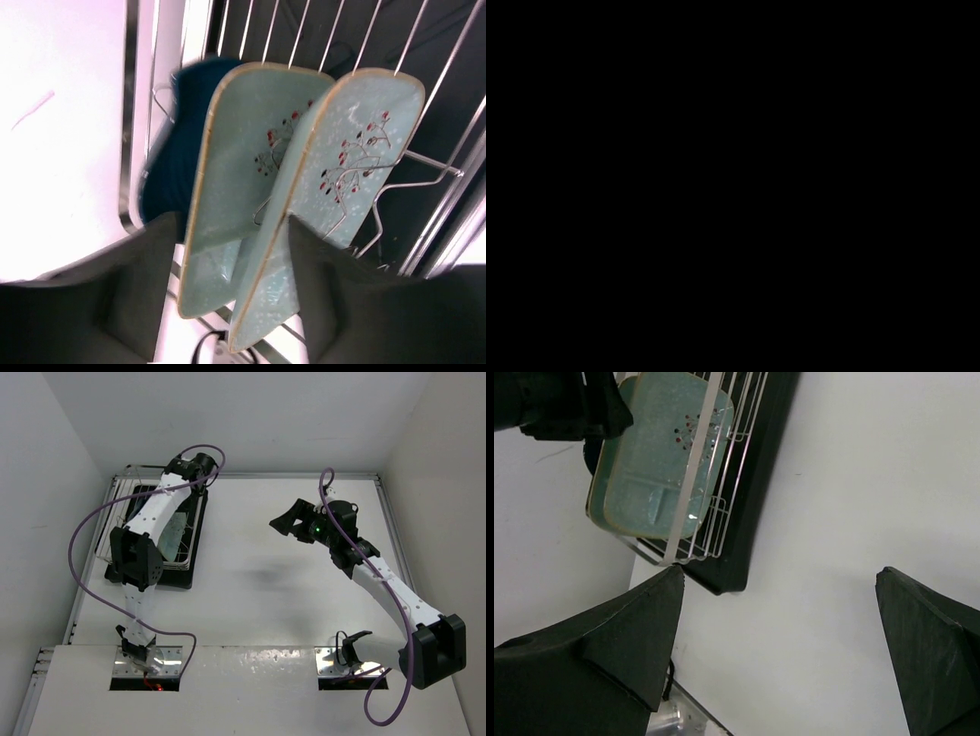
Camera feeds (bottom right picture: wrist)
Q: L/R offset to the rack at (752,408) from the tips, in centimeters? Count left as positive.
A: 3.8
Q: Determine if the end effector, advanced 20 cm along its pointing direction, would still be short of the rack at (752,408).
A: yes
